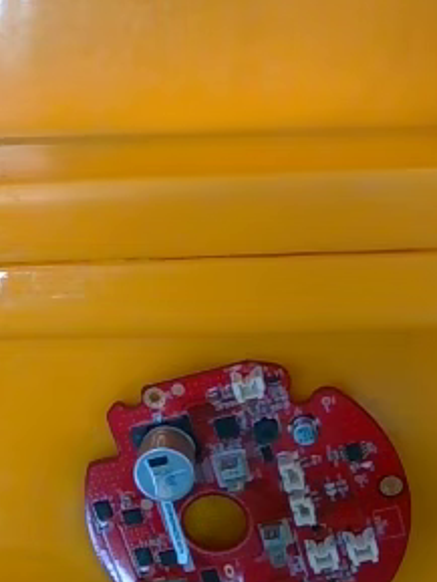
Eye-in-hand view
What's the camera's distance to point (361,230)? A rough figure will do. 15 centimeters
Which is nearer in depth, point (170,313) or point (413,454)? point (170,313)
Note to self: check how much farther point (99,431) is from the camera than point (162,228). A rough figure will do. 7 centimeters
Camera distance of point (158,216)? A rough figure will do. 15 centimeters
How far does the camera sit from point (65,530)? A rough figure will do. 23 centimeters
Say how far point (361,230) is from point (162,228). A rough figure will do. 4 centimeters
